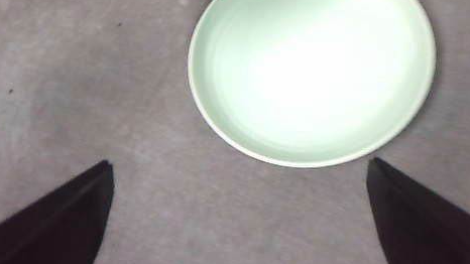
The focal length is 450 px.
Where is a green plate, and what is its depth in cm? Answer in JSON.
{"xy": [314, 50], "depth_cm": 40.1}
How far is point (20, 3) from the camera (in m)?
0.496
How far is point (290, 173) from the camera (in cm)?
35.9
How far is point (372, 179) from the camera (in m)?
0.118
